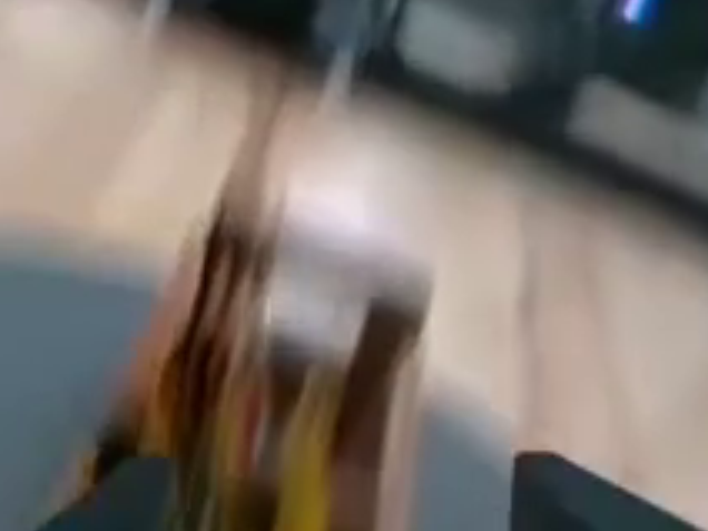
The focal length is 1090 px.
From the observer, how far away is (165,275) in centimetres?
38.2

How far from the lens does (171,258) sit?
39.3 centimetres

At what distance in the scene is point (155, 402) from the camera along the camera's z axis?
0.799 ft

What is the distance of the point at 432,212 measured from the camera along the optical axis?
0.523m

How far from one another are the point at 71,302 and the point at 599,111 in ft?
1.410

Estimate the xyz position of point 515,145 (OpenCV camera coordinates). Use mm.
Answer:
(91, -69, 639)

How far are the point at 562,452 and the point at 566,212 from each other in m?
0.221

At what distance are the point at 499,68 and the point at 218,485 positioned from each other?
457 millimetres

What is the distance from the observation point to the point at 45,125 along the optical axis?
435 millimetres

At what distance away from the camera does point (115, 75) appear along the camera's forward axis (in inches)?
19.68

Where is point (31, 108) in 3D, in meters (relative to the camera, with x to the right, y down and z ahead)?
(-0.134, -0.065, 0.440)

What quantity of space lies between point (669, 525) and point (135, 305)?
0.289 meters

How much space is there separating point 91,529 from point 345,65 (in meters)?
0.537

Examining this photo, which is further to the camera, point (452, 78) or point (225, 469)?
point (452, 78)

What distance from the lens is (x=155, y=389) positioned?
0.808 ft

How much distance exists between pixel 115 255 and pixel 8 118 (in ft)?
0.299

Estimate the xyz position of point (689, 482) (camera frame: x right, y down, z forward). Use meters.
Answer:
(0.128, 0.084, 0.425)

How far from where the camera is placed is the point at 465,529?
1.122 feet

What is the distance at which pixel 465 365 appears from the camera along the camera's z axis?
1.389 ft
